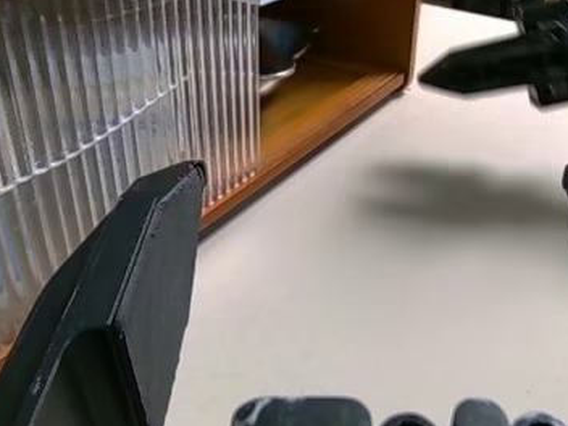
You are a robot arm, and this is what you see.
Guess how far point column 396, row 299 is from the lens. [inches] 13.1in
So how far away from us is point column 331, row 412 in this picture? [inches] 2.5in
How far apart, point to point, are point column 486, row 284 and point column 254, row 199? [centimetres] 15.5cm
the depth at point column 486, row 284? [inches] 13.4in
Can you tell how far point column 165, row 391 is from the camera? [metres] 0.087m
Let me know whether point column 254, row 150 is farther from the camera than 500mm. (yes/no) no
